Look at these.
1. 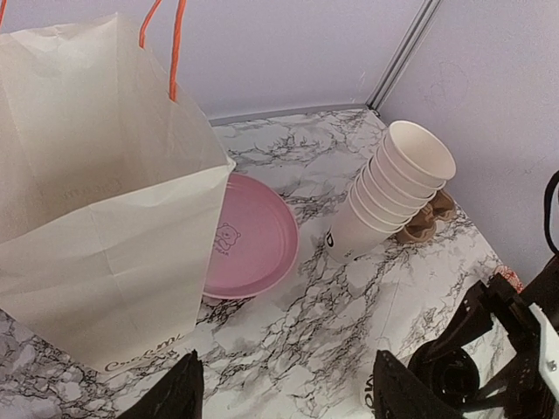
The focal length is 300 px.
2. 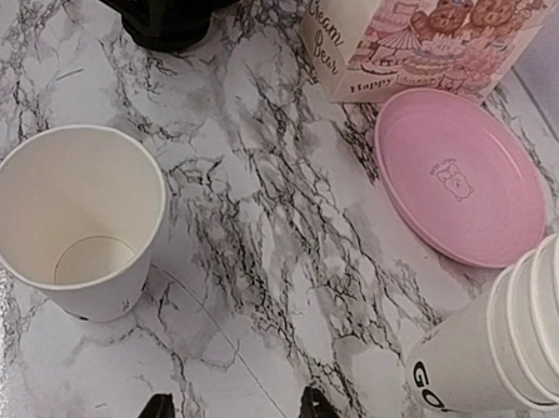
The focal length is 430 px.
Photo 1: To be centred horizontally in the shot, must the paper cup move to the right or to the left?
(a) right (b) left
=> b
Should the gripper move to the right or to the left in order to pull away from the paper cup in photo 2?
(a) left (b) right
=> b
